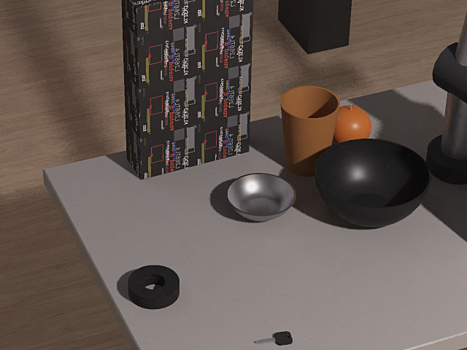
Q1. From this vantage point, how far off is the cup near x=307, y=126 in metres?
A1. approximately 2.20 metres

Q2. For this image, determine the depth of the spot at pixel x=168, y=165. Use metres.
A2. approximately 2.26 metres

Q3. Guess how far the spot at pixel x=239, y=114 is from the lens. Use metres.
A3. approximately 2.26 metres

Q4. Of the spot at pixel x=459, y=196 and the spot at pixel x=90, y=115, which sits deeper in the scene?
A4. the spot at pixel x=90, y=115

